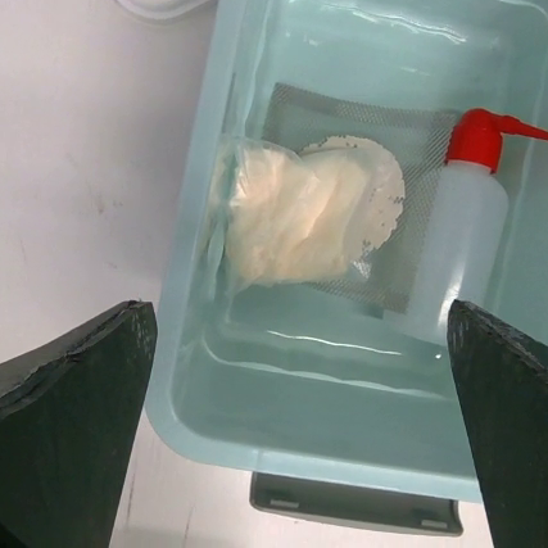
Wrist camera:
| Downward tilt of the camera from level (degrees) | 84° |
